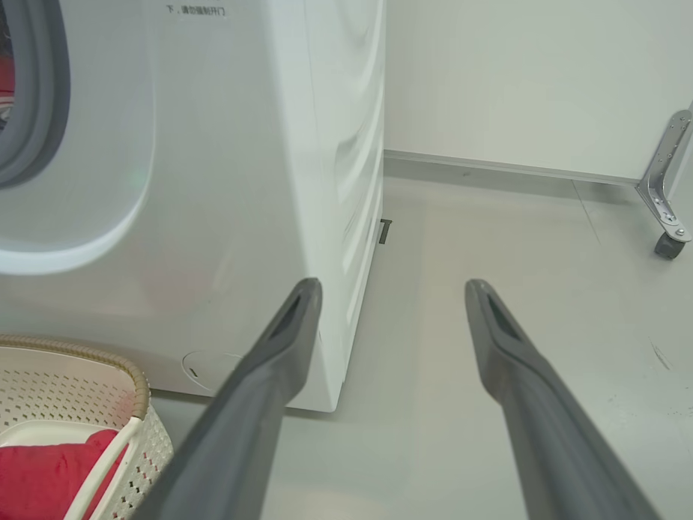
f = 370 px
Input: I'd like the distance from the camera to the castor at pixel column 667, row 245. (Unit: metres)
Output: 0.637 metres
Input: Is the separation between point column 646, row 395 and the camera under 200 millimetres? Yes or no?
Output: no
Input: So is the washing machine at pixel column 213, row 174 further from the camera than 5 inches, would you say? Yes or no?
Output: yes
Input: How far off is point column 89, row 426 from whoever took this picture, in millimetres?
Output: 445 millimetres
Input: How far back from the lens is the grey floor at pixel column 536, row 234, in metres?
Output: 0.725 metres
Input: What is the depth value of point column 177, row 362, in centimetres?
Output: 40.7 centimetres
